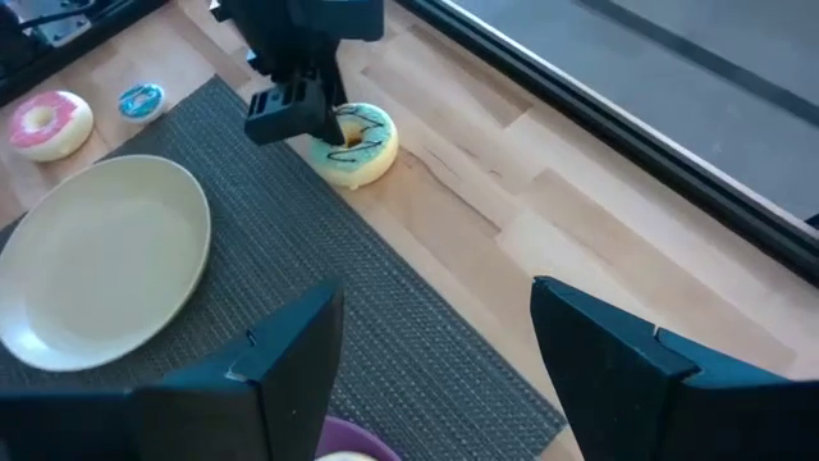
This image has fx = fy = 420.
Relative to the gripper, the purple plate seen at <346, 437> is on the left.
the on-screen vertical direction for getting the purple plate seen at <346, 437> to the small blue-topped donut seen at <351, 164> is up
Horizontal direction the small blue-topped donut seen at <351, 164> must be moved in the image to align with the gripper: right.
